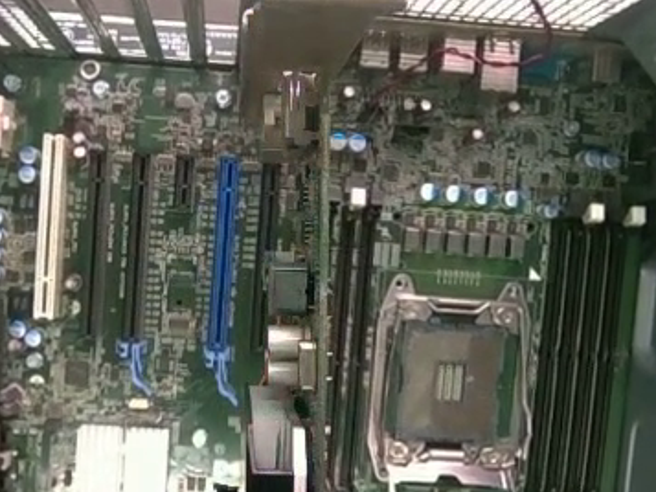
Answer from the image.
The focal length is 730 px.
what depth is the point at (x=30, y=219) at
around 33.3 centimetres
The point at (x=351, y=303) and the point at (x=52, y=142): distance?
around 16.0 centimetres
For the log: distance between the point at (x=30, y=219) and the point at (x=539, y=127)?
around 25.0 centimetres
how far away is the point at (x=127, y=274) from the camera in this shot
around 34.0 centimetres
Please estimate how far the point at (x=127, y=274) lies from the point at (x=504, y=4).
around 20.2 centimetres
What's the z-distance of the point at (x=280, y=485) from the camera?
around 12.7 centimetres
